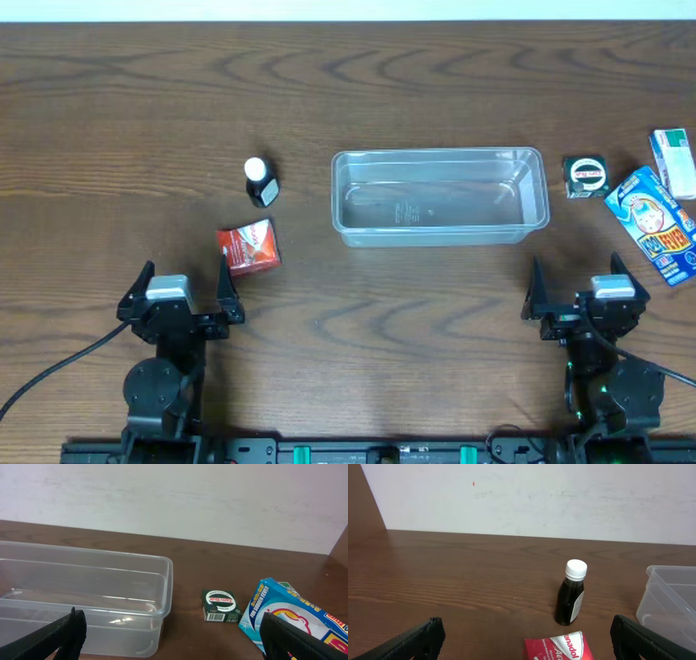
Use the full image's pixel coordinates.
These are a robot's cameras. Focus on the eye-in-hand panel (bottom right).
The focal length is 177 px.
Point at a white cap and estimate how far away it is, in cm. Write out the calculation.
Position in the image: (576, 569)
Edge pixels: (565, 569), (586, 569)
Size in pixels = 586 - 565 = 21 px
Physical size ≈ 3.0 cm
Depth = focal length * physical size / size in pixels = 177 * 3.0 / 21 = 25.3 cm
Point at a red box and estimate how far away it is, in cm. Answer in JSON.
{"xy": [559, 648], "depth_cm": 22.8}
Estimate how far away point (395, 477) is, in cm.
54.9
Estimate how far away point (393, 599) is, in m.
0.347
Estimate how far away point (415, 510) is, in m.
0.601
